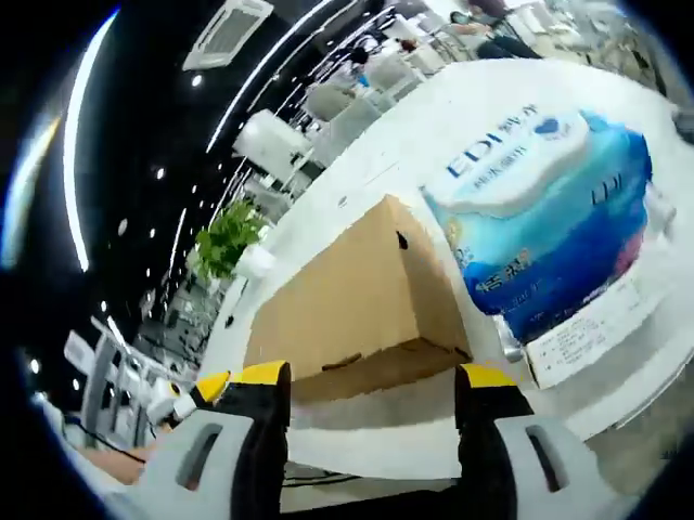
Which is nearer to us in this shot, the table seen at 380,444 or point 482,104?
table seen at 380,444
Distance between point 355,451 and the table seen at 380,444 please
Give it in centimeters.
3.5
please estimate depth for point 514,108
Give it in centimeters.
26.4
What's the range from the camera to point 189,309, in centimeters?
518.9
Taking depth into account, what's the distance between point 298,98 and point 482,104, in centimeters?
638.0
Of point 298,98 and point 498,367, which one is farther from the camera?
point 298,98
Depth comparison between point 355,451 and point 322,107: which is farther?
point 322,107
